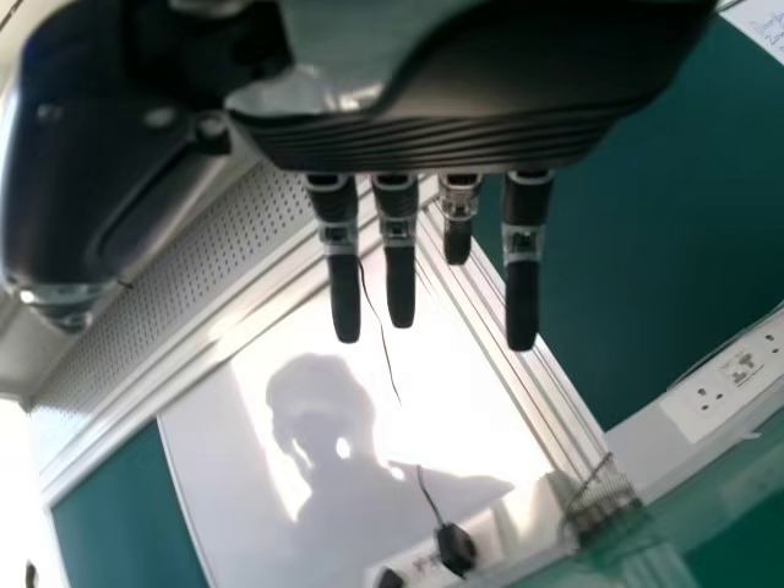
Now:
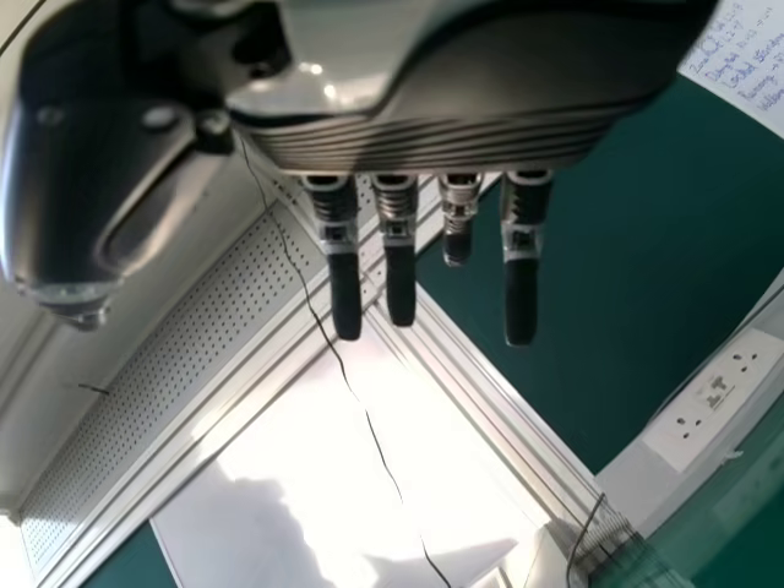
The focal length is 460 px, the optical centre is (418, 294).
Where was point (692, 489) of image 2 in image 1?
[702, 463]
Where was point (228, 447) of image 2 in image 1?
[243, 351]
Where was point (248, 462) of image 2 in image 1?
[260, 368]
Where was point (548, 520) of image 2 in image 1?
[550, 469]
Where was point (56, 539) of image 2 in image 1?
[63, 428]
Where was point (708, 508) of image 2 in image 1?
[714, 488]
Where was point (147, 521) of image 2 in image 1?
[154, 417]
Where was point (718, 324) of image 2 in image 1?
[756, 300]
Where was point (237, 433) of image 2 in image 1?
[254, 338]
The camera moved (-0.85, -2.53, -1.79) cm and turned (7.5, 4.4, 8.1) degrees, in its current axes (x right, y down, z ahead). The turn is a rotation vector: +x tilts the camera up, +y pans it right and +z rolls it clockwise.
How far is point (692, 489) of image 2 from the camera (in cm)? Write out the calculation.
Match in image 1: (702, 463)
Lens distortion: too large to triangulate
Estimated depth ≈ 45.7 cm
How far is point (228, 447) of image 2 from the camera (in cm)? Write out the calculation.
Match in image 1: (243, 351)
Lens distortion: too large to triangulate
Estimated depth ≈ 79.9 cm
